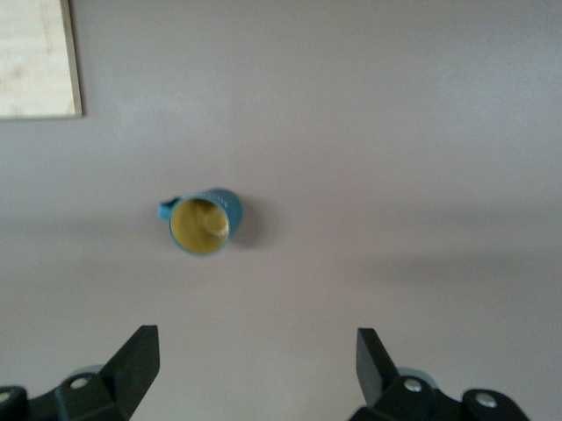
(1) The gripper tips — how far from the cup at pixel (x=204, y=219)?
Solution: 0.389 meters in a straight line.
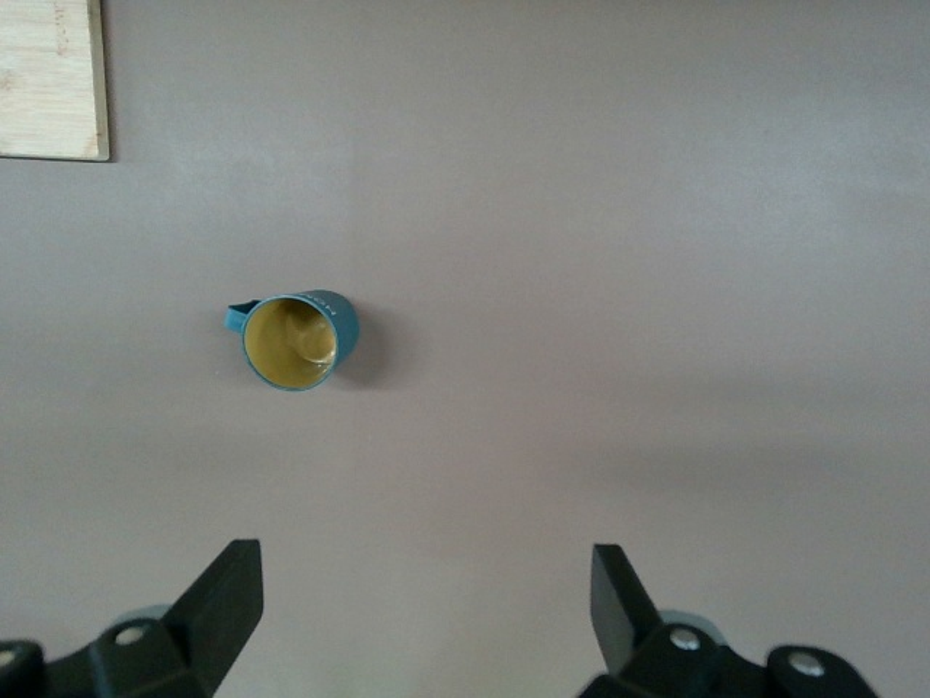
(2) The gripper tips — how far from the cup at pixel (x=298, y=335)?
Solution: 0.435 meters in a straight line.
